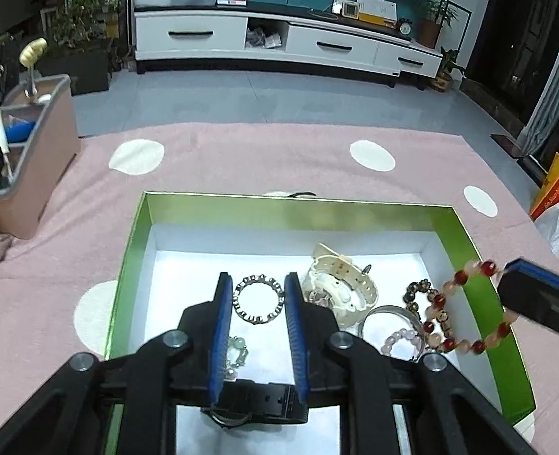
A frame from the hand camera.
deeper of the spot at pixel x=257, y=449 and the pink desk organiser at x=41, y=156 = the pink desk organiser at x=41, y=156
